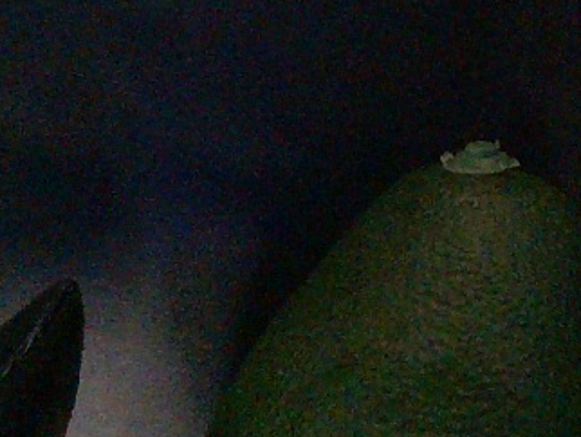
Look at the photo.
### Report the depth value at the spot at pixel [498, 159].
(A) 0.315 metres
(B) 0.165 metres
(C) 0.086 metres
C

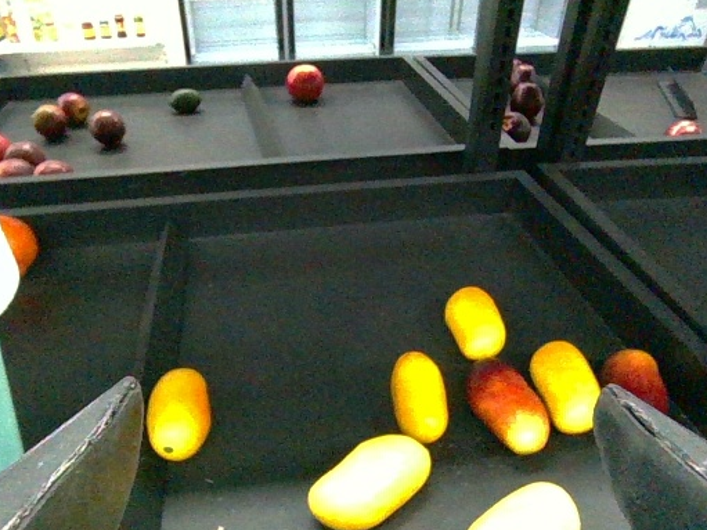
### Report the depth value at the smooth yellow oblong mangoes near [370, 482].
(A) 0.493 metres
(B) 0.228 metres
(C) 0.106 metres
A

